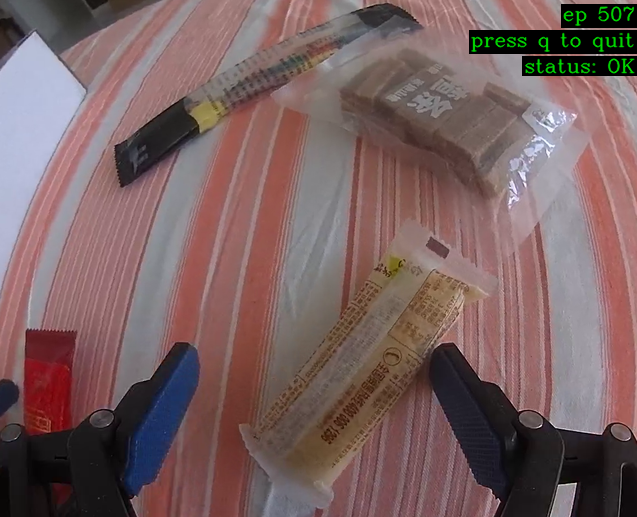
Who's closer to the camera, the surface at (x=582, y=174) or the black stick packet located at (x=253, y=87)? the surface at (x=582, y=174)
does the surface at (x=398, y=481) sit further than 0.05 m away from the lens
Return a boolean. true
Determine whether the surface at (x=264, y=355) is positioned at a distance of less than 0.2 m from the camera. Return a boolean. true
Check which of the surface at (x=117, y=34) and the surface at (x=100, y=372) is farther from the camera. the surface at (x=117, y=34)
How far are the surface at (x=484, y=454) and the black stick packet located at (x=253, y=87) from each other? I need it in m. 0.205 m
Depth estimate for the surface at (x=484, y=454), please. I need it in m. 0.069 m
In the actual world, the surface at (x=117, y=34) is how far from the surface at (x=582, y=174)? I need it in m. 0.513 m
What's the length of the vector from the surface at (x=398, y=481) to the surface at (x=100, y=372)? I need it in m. 0.145 m
